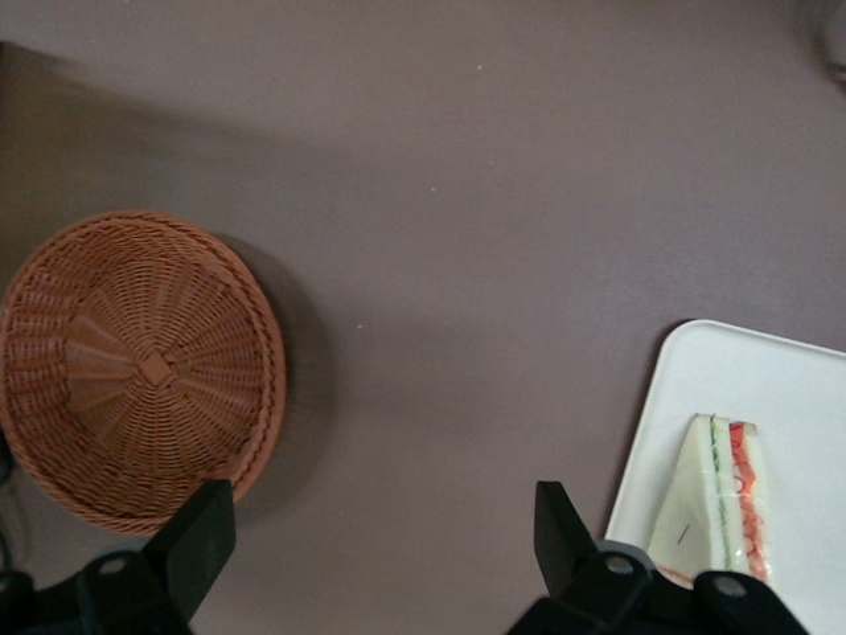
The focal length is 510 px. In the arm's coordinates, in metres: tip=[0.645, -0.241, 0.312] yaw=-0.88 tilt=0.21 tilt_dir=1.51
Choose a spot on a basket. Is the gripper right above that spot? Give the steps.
Basket: at (142, 363)
Spot straight below the gripper: (463, 374)
Offset right in the image ≈ -0.310 m
Offset up in the image ≈ 0.010 m
Image right, in the arm's axes = (cos(yaw), sin(yaw)) = (cos(-0.88), sin(-0.88)) = (0.637, -0.771)
Image up, in the arm's axes = (-sin(yaw), cos(yaw)) = (0.771, 0.637)
Move = offset right × image right + offset up × image up = -0.310 × (0.637, -0.771) + 0.010 × (0.771, 0.637) = (-0.190, 0.245) m
Target = tip + move = (0.645, -0.241) + (-0.190, 0.245) = (0.455, 0.004) m
Length of the move = √((-0.190)² + 0.245²) = 0.310 m
Lined up (within 0.02 m)? 0.310 ≥ 0.02, so no
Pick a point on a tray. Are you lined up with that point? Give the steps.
Tray: at (773, 382)
Spot straight below the gripper: (463, 374)
Offset right in the image ≈ 0.260 m
Offset up in the image ≈ -0.005 m
Image right, in the arm's axes = (cos(yaw), sin(yaw)) = (cos(-0.88), sin(-0.88)) = (0.637, -0.771)
Image up, in the arm's axes = (-sin(yaw), cos(yaw)) = (0.771, 0.637)
Move = offset right × image right + offset up × image up = 0.260 × (0.637, -0.771) + (-0.005) × (0.771, 0.637) = (0.162, -0.204) m
Target = tip + move = (0.645, -0.241) + (0.162, -0.204) = (0.807, -0.445) m
Length of the move = √(0.162² + (-0.204)²) = 0.260 m
Lined up (within 0.02 m)? 0.260 ≥ 0.02, so no
